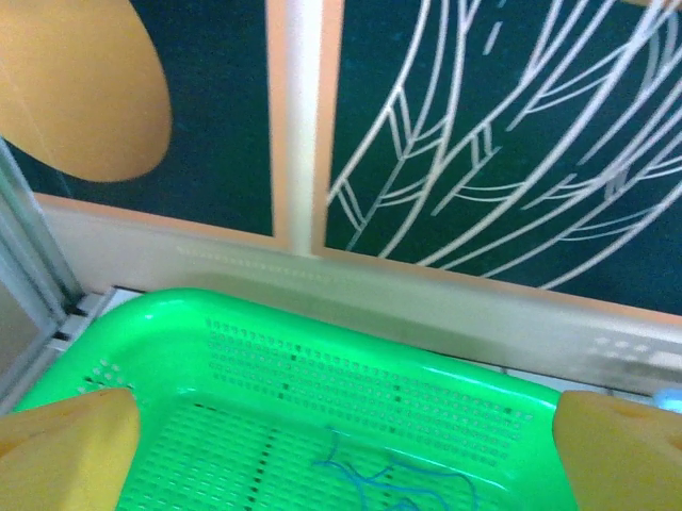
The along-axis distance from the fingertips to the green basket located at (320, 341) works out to 17.4 cm.
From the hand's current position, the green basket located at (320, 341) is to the left.
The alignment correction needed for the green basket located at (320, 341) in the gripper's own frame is 1.6 cm left and 11.5 cm down.
